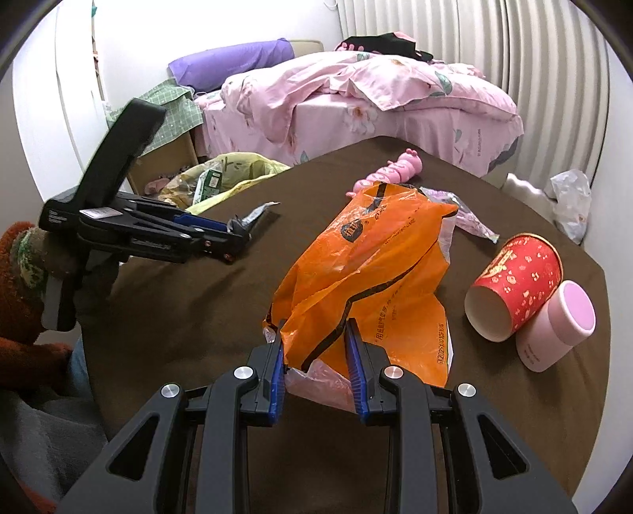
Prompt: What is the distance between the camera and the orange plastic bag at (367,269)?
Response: Estimated at 10.9 centimetres.

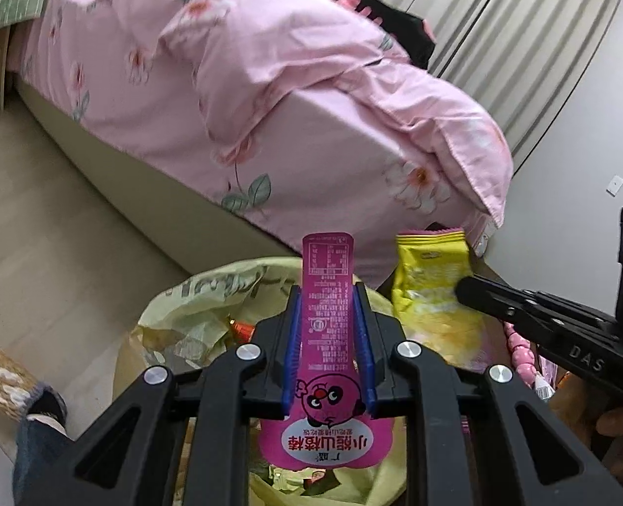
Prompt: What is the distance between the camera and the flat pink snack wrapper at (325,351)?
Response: Estimated at 10.1 centimetres.

